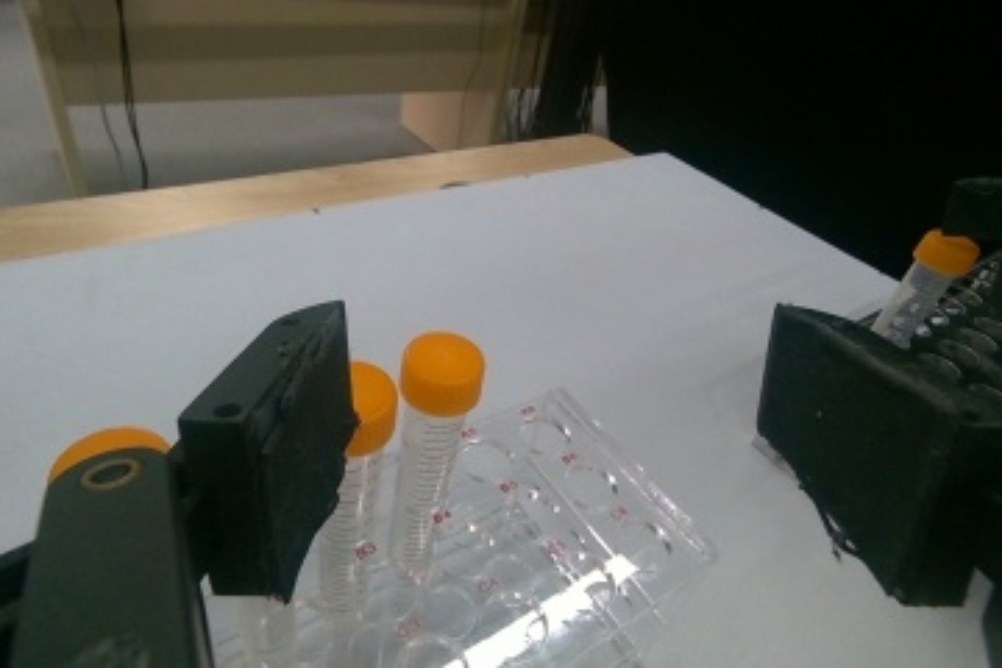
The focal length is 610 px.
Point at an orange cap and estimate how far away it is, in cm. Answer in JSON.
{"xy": [443, 357], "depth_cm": 15.2}
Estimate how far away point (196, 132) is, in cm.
204.6
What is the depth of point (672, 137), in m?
1.402
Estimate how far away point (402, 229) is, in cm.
43.6
